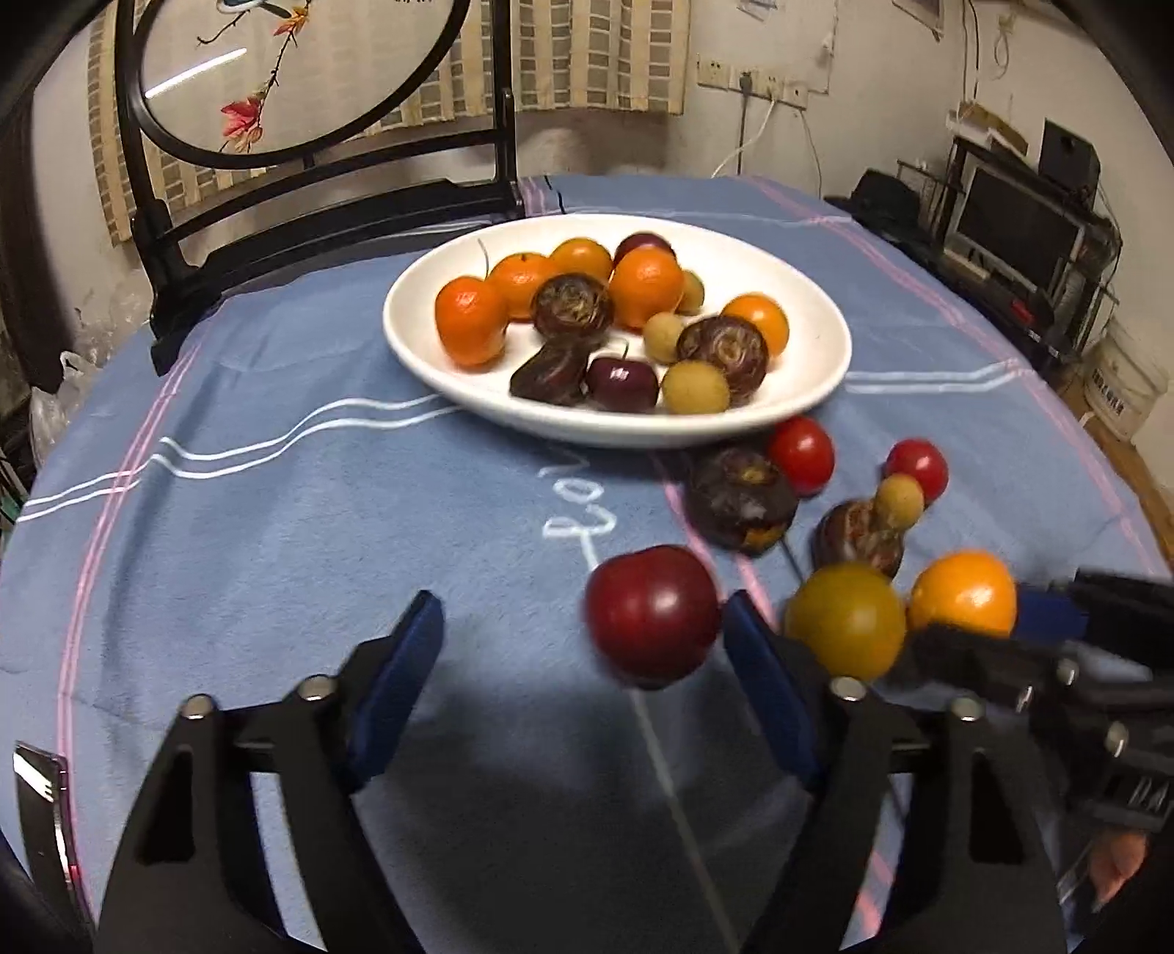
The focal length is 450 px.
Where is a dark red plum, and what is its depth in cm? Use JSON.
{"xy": [651, 613], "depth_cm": 10.8}
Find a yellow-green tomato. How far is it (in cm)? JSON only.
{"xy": [844, 621], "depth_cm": 10.4}
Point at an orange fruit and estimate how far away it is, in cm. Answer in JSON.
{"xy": [962, 593], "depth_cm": 8.8}
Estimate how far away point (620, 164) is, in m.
0.893
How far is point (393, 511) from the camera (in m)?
0.163
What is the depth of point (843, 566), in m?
0.120
